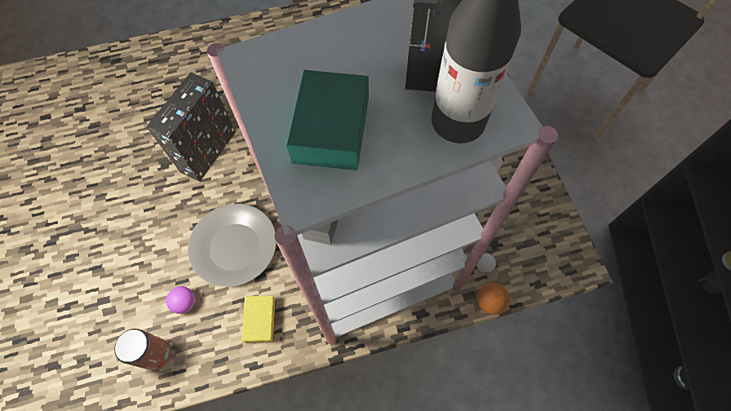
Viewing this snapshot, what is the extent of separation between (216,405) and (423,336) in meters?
1.108

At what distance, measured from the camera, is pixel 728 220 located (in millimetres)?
1488

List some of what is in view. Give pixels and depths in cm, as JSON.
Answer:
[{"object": "box", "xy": [329, 120], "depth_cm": 49.2}, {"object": "ball", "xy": [180, 299], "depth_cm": 103.2}, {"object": "plate", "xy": [232, 245], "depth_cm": 113.7}, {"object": "can", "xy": [142, 350], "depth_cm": 92.6}]

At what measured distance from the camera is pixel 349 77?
0.515 metres

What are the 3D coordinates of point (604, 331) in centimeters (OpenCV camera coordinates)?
(92.5, 48.8, 189.9)

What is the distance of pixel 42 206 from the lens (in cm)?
118.8

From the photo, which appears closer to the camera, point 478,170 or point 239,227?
point 478,170

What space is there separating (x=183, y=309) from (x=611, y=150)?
77.92 inches

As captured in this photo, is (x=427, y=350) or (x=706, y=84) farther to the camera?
(x=706, y=84)

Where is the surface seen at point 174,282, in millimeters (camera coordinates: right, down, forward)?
(-430, 174, 1105)

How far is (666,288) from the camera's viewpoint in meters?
1.678

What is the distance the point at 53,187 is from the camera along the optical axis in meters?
1.210

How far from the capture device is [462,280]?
1.011m

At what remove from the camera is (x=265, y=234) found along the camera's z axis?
1.138 metres

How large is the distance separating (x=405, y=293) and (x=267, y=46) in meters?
0.658

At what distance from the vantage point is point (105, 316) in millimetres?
1075

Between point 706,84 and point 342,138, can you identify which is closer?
point 342,138

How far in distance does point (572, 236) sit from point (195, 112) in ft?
2.950
